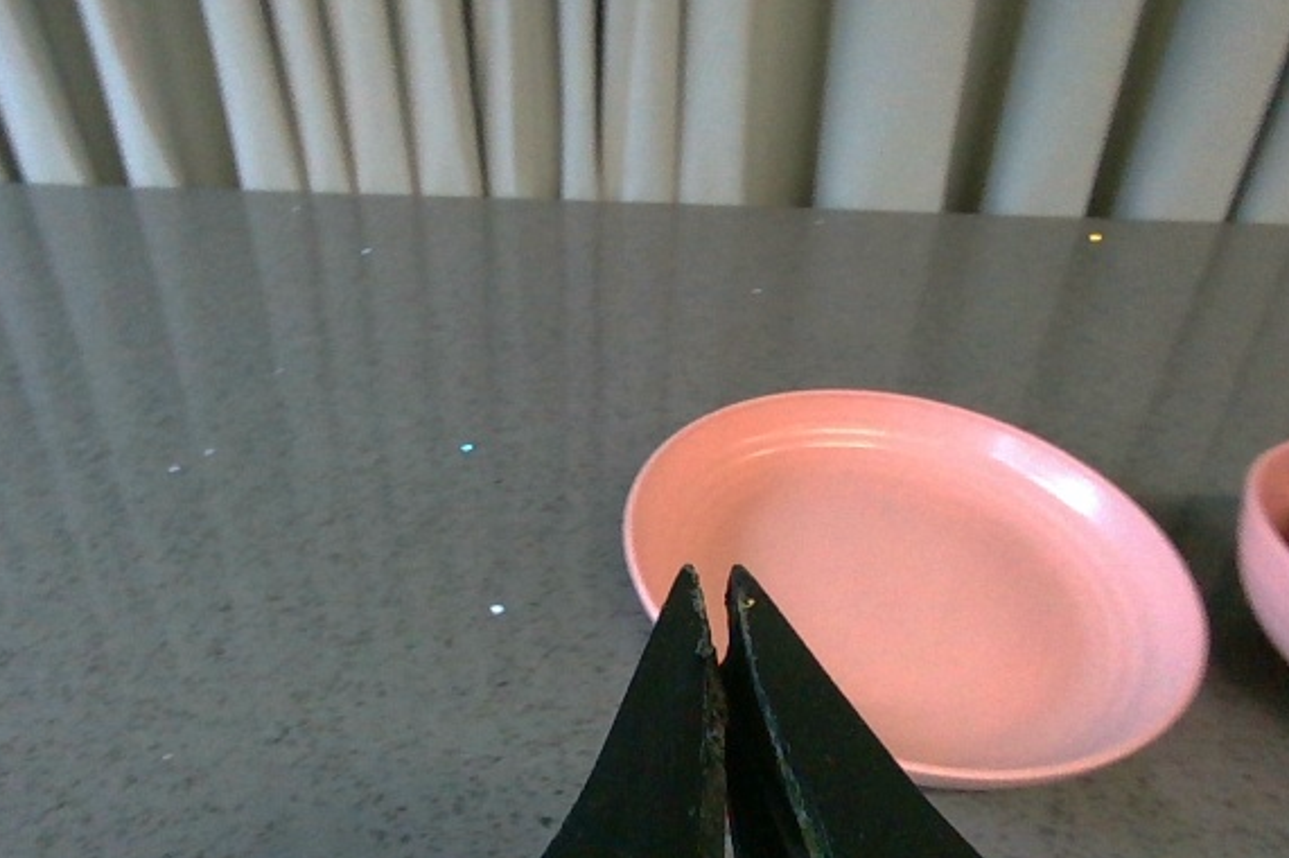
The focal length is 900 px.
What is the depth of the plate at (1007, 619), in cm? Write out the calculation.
Actual span ≈ 19.5 cm
Opposite edges: (687, 427), (1168, 726)
Span in the image = √((1168 − 687)² + (726 − 427)²) = 566 px
Depth = focal length × actual span / span in the image = 900 × 19.5 / 566 = 31.0 cm
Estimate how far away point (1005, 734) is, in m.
0.28
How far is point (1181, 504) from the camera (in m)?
0.39
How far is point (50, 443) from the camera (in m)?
0.42
